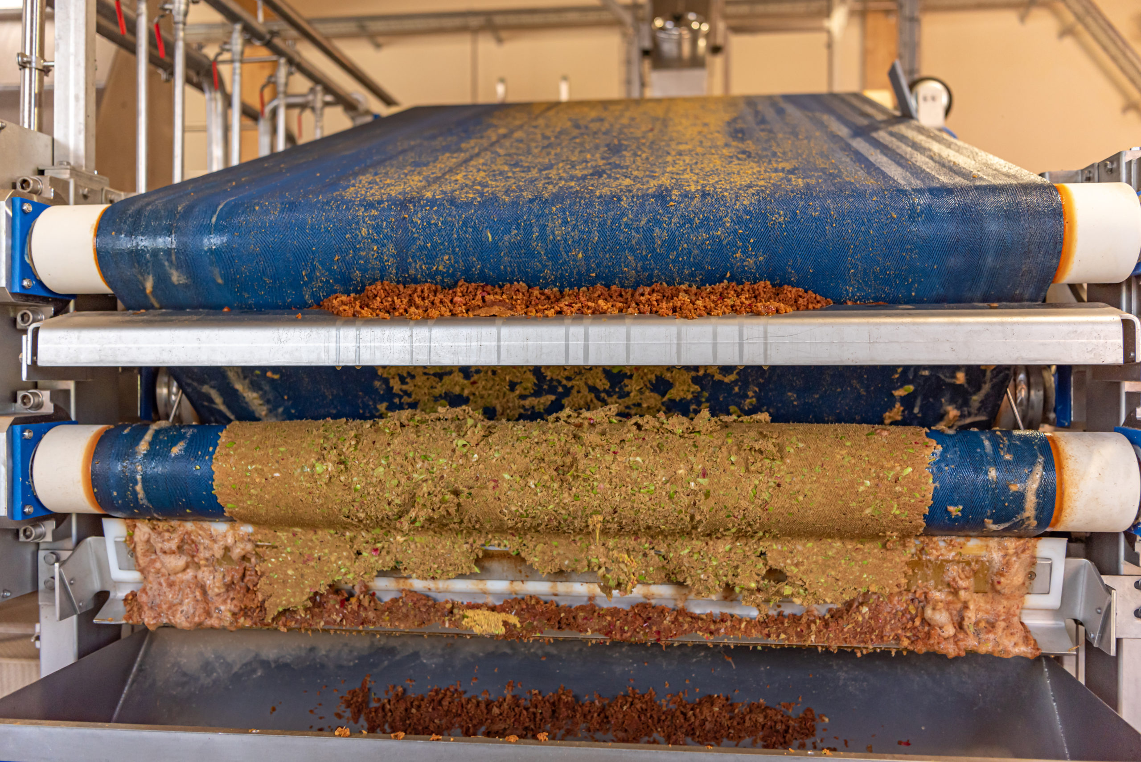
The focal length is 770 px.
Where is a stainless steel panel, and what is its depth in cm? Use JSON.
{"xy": [588, 337], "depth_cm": 76.3}
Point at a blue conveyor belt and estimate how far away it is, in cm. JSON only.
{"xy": [960, 477], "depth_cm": 78.9}
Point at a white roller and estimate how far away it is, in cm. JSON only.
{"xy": [67, 249], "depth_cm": 85.4}
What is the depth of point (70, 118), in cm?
94.9
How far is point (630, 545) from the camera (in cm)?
85.0
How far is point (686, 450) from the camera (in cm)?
81.8
